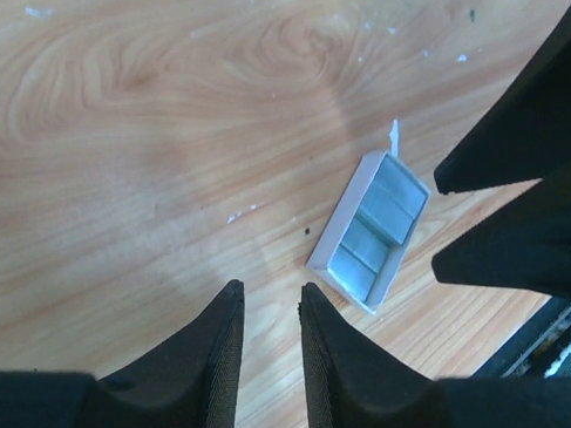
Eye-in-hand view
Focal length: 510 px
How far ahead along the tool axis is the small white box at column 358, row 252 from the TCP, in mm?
37 mm
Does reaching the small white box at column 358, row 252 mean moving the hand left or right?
Right
